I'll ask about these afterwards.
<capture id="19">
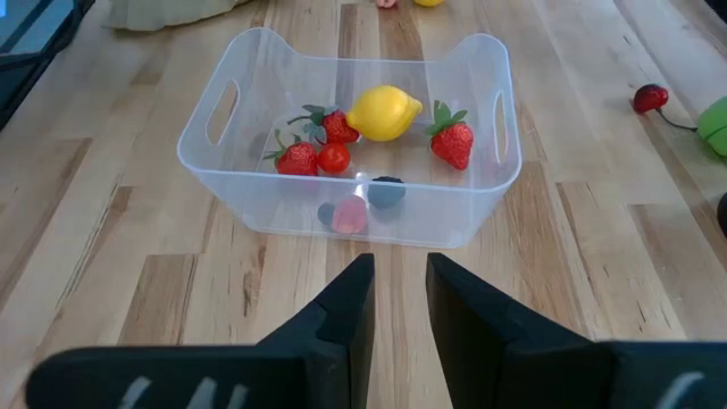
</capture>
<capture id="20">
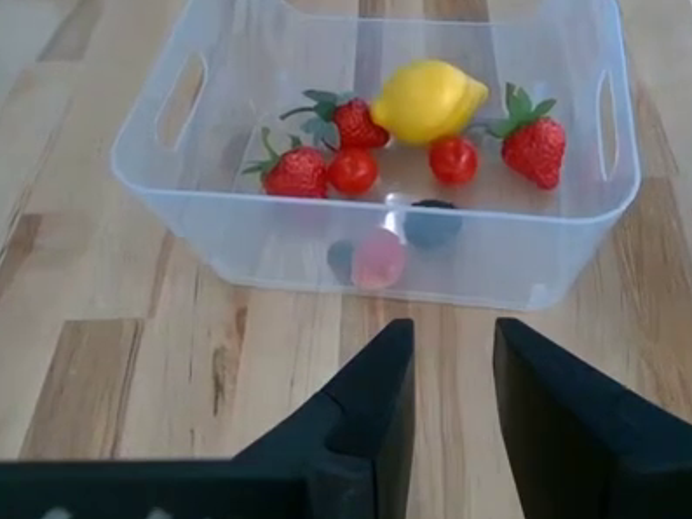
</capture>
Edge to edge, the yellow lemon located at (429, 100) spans 4.6 centimeters.
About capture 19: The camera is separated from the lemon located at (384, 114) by 27.6 centimeters.
